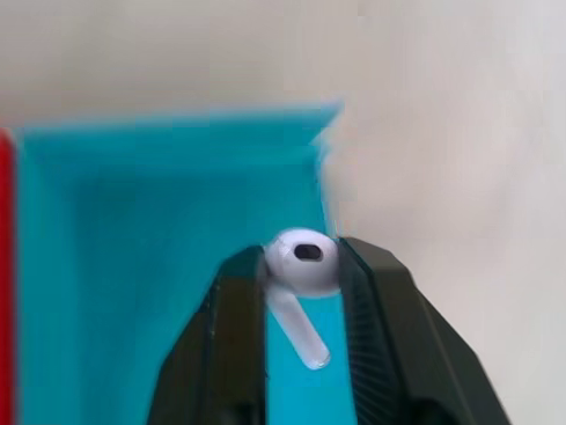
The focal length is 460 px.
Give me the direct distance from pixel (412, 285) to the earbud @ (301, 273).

around 2.9 cm

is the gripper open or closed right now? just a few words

closed on an object

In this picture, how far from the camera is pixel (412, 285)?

around 7.3 cm

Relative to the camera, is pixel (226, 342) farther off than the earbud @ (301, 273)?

no

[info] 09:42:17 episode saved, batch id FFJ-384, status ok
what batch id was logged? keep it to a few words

FFJ-384

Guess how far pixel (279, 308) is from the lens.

around 10.3 cm

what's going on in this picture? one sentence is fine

a dark two-fingered gripper is holding a white earbud over a blue tray on a pale surface, with a bit of something red at the left edge.

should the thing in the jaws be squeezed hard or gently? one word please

gently

